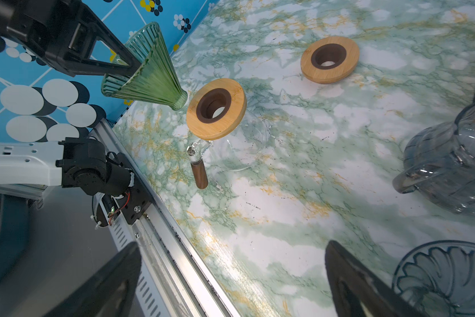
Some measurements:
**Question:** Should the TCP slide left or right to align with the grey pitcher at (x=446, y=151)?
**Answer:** right

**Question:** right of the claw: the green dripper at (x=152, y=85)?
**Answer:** no

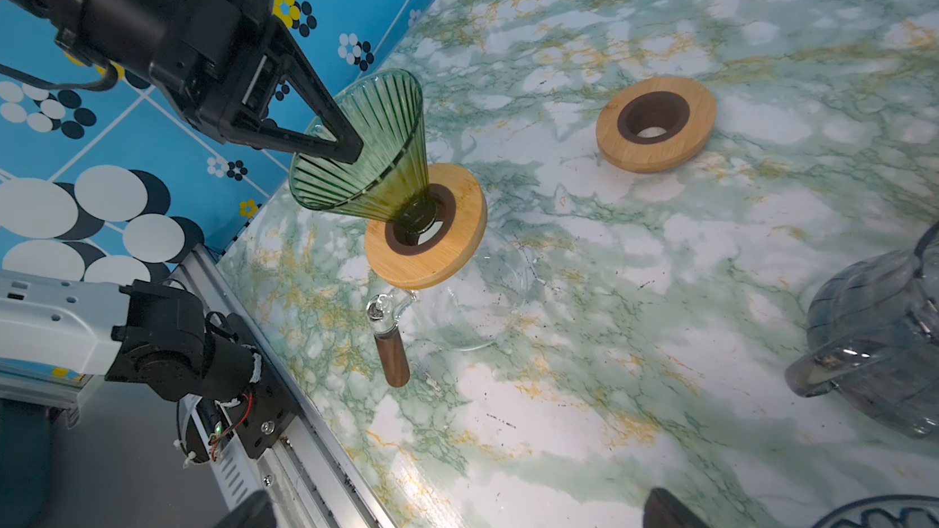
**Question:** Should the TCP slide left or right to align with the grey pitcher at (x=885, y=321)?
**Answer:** right

